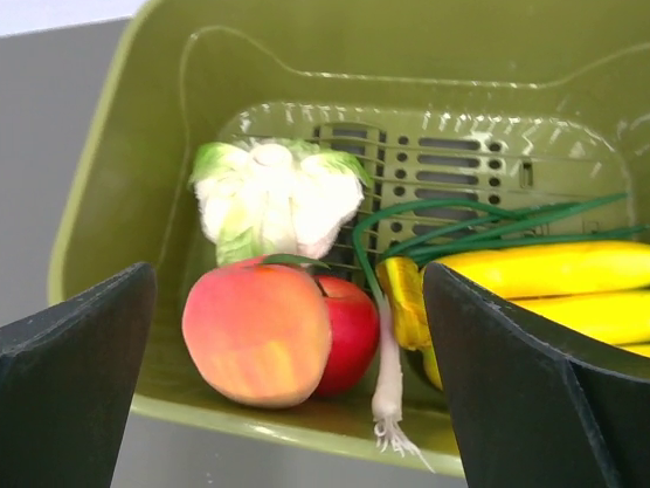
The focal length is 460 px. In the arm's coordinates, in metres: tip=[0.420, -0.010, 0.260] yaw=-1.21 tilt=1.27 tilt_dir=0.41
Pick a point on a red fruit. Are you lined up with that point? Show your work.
Red fruit: at (353, 315)
Where the gripper would land, going straight down: (313, 320)
Offset right in the image ~ 0.021 m
Offset up in the image ~ 0.009 m
Image right, in the arm's axes = (cos(yaw), sin(yaw)) = (cos(-1.21), sin(-1.21)) = (0.353, -0.936)
Image up, in the arm's axes = (-sin(yaw), cos(yaw)) = (0.936, 0.353)
Move = offset right * image right + offset up * image up = 0.021 * (0.353, -0.936) + 0.009 * (0.936, 0.353) = (0.016, -0.016) m
Target = tip + move = (0.420, -0.010) + (0.016, -0.016) = (0.436, -0.026) m
Length of the move = sqrt(0.016**2 + (-0.016)**2) = 0.023 m
Lined up (within 0.02 m)? 0.023 >= 0.02, so no
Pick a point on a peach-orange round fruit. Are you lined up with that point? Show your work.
Peach-orange round fruit: at (255, 323)
Where the gripper would land, going straight down: (313, 320)
Offset right in the image ~ -0.028 m
Offset up in the image ~ -0.003 m
Image right, in the arm's axes = (cos(yaw), sin(yaw)) = (cos(-1.21), sin(-1.21)) = (0.353, -0.936)
Image up, in the arm's axes = (-sin(yaw), cos(yaw)) = (0.936, 0.353)
Move = offset right * image right + offset up * image up = -0.028 * (0.353, -0.936) + (-0.003) * (0.936, 0.353) = (-0.013, 0.025) m
Target = tip + move = (0.420, -0.010) + (-0.013, 0.025) = (0.407, 0.015) m
Length of the move = sqrt((-0.013)**2 + 0.025**2) = 0.028 m
Lined up (within 0.02 m)? 0.028 >= 0.02, so no
